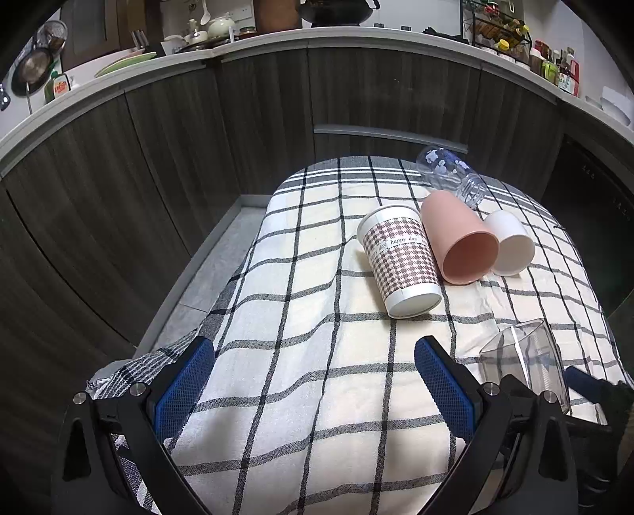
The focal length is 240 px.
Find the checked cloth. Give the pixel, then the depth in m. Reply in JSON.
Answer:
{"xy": [300, 317], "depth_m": 0.222}

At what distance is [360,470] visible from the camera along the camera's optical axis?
128mm

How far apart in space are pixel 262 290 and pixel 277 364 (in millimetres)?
80

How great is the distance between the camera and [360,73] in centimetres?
60.2

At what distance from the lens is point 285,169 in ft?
3.174

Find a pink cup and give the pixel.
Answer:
(460, 238)

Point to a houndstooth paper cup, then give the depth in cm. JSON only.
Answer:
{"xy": [398, 262], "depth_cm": 19.6}

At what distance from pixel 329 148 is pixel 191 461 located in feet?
3.145

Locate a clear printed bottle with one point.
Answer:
(451,170)

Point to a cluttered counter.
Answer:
(278, 35)

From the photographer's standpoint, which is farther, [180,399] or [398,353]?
[398,353]

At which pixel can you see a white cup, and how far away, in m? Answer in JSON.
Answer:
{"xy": [509, 241], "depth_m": 0.206}

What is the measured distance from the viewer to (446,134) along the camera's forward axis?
675 millimetres

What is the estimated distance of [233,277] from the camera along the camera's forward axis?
264 millimetres

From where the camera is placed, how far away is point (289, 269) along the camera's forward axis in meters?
0.261

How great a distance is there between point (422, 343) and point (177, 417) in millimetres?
106

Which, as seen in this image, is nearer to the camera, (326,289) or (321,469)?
(321,469)

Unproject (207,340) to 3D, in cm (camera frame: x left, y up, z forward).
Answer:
(4.9, -3.3, 10.0)

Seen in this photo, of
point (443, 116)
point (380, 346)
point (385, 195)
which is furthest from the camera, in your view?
point (443, 116)

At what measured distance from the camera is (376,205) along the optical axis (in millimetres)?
338

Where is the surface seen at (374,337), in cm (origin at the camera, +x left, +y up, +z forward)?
(-5.3, -6.1, 20.6)

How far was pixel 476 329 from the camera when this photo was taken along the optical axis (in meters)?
0.198

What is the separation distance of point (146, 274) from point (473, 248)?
2.648ft
